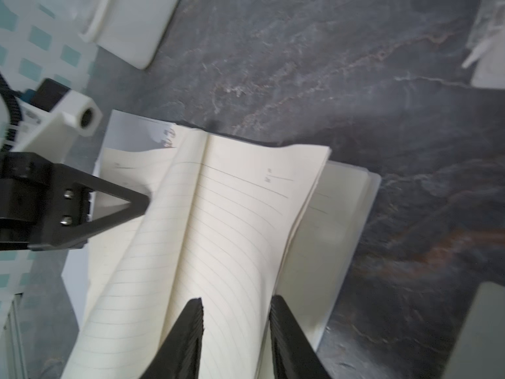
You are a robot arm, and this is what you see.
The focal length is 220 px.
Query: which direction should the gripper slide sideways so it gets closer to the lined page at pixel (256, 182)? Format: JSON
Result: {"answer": "right"}
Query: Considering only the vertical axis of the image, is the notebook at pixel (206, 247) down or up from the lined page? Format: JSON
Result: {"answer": "down"}
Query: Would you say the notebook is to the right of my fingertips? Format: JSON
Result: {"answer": false}
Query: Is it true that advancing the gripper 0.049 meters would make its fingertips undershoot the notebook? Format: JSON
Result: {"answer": true}
